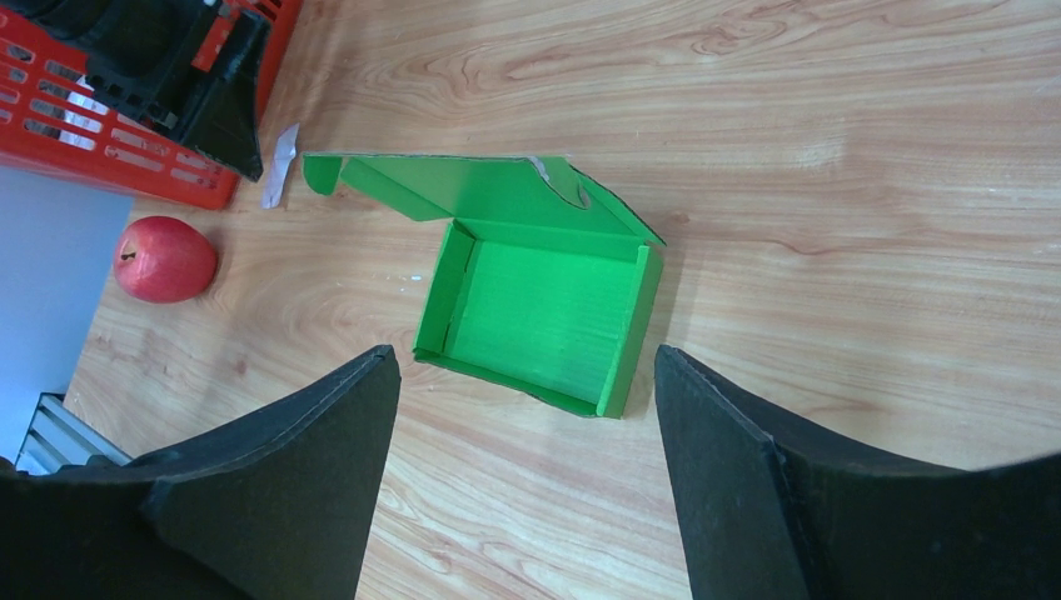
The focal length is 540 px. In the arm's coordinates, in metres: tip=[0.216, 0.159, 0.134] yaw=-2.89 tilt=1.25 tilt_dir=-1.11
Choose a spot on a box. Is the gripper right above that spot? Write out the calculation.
Box: at (551, 263)
Where the gripper would land: (657, 406)
Gap right in the picture ~ -0.053 m
Gap up in the picture ~ 0.082 m
Picture right, in the arm's axes = (cos(yaw), sin(yaw)) = (cos(-2.89), sin(-2.89)) = (-0.969, -0.249)
Picture up, in the arm's axes = (-sin(yaw), cos(yaw)) = (0.249, -0.969)
Move = gap right * picture right + gap up * picture up = -0.053 * (-0.969, -0.249) + 0.082 * (0.249, -0.969) = (0.072, -0.066) m
New position = tip + move = (0.216, 0.159) + (0.072, -0.066) = (0.288, 0.093) m
Length of the move = sqrt(0.072**2 + (-0.066)**2) = 0.098 m
Lined up (within 0.02 m)? 0.098 >= 0.02, so no
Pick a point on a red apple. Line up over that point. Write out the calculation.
Red apple: at (164, 253)
Where the gripper would land: (657, 406)
Gap right in the picture ~ -0.406 m
Gap up in the picture ~ 0.150 m
Picture right, in the arm's axes = (cos(yaw), sin(yaw)) = (cos(-2.89), sin(-2.89)) = (-0.969, -0.249)
Picture up, in the arm's axes = (-sin(yaw), cos(yaw)) = (0.249, -0.969)
Move = gap right * picture right + gap up * picture up = -0.406 * (-0.969, -0.249) + 0.150 * (0.249, -0.969) = (0.431, -0.044) m
New position = tip + move = (0.216, 0.159) + (0.431, -0.044) = (0.647, 0.115) m
Length of the move = sqrt(0.431**2 + (-0.044)**2) = 0.433 m
Lined up before moving (within 0.02 m)? 0.433 >= 0.02, so no
